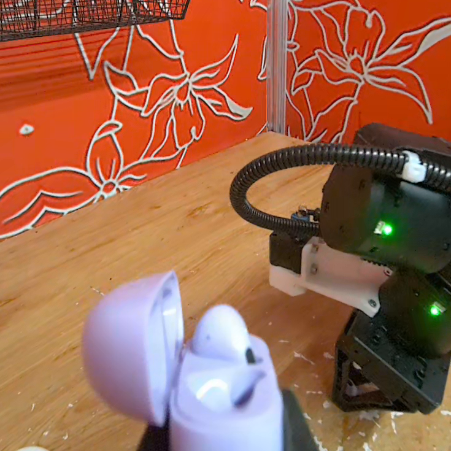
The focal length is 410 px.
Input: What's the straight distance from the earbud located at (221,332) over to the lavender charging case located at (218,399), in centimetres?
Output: 1.3
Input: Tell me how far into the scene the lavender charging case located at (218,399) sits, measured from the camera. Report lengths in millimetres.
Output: 73
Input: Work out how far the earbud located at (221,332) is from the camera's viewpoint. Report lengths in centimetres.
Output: 8.3
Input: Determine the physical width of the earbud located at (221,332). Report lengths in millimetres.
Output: 11
